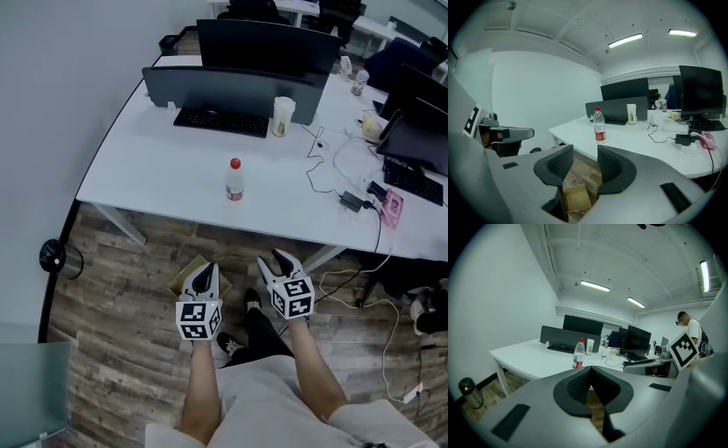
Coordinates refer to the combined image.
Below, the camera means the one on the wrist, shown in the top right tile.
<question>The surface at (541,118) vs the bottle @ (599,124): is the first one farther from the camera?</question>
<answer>Yes</answer>
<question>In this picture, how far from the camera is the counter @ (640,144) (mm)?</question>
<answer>297 mm or so.</answer>
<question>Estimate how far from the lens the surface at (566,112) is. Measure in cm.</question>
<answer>Its depth is about 174.2 cm.</answer>
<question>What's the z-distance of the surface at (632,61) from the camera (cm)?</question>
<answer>Close to 226.7 cm.</answer>
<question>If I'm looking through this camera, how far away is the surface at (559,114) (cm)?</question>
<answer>I'd estimate 156.3 cm.</answer>
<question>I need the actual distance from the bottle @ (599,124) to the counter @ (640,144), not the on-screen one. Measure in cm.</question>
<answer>My estimate is 27.2 cm.</answer>
